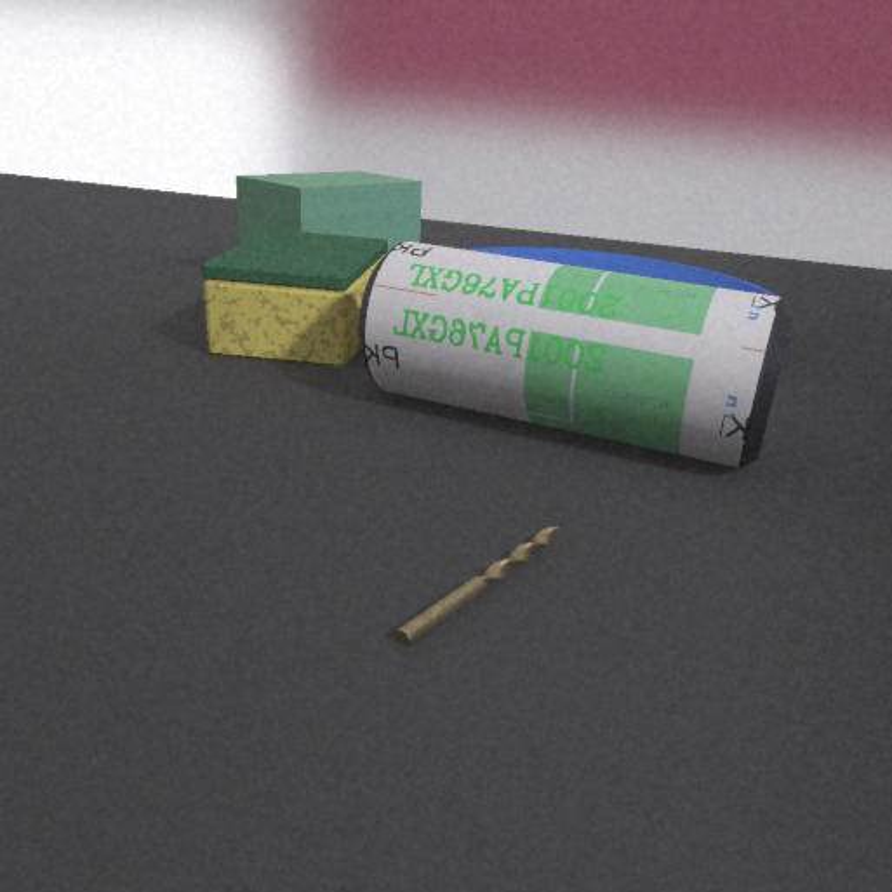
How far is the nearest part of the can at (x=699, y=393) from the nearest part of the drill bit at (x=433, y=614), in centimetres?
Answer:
around 5.5 cm
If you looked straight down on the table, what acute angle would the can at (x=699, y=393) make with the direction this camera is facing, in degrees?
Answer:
around 66°
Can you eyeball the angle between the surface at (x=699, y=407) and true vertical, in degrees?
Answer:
around 5°
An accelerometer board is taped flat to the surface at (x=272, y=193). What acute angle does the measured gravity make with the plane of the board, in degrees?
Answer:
around 1°
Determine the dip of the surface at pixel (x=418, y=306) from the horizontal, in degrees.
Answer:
around 64°
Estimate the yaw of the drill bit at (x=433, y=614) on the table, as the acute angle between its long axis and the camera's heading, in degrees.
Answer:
around 37°
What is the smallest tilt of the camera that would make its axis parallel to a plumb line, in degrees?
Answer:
around 66°
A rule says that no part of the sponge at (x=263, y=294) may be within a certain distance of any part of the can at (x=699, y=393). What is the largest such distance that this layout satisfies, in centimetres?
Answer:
around 2.3 cm
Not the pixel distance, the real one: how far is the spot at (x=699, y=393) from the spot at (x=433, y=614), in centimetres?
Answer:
around 11.0 cm
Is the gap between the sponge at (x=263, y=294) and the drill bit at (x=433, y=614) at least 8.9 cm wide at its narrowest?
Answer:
yes
